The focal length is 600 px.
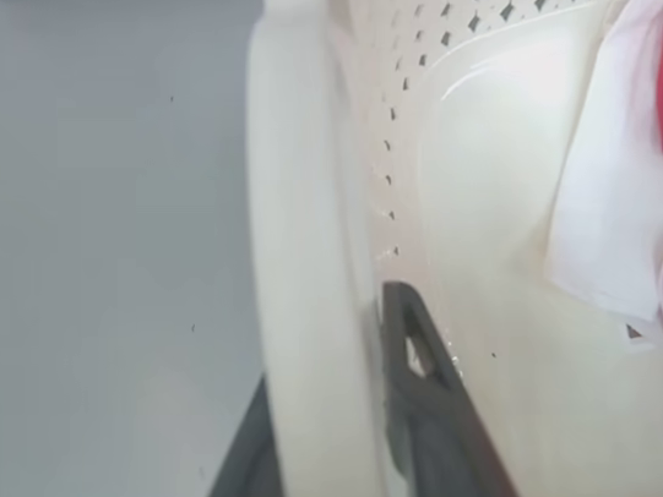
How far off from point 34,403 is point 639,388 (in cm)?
22.9

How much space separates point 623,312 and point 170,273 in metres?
0.170

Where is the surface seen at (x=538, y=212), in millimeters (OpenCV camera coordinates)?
(75, -13, 214)

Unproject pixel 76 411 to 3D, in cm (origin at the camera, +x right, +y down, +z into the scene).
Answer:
(-10.1, 6.5, 24.3)

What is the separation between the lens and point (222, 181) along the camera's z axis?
24.1cm

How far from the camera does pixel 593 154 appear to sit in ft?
0.665

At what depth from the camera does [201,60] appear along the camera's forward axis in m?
0.239

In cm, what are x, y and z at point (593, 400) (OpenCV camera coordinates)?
(9.4, 5.5, 20.8)

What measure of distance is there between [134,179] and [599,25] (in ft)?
0.597

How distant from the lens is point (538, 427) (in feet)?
0.681

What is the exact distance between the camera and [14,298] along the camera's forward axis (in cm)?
24.1

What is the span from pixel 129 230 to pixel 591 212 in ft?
0.571

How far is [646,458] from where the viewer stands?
20.3cm

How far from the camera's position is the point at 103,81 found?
23.9cm

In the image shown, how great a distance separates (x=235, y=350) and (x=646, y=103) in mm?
176

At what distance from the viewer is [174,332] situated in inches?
9.59

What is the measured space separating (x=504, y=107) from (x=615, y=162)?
0.043 m

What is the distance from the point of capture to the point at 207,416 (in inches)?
9.59
